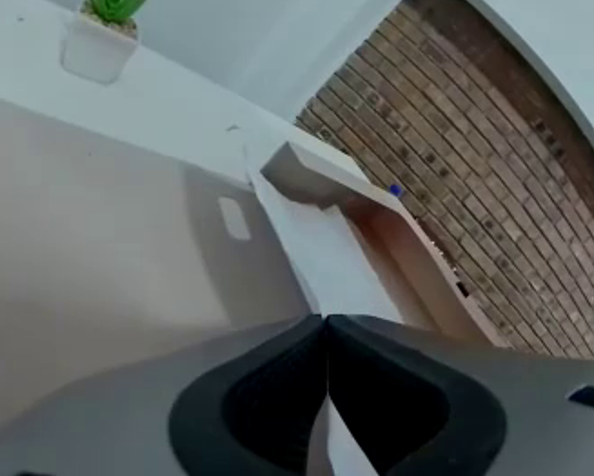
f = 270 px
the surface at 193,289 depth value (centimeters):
14
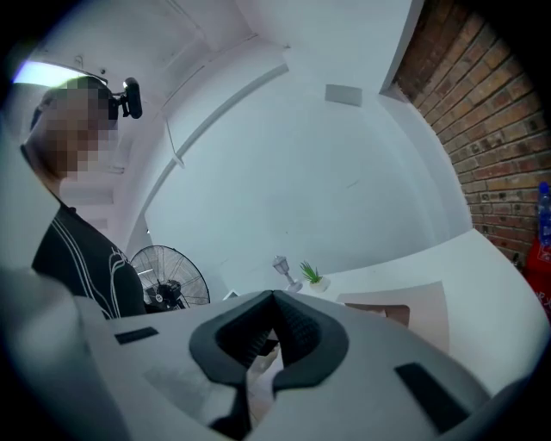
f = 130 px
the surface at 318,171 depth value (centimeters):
70
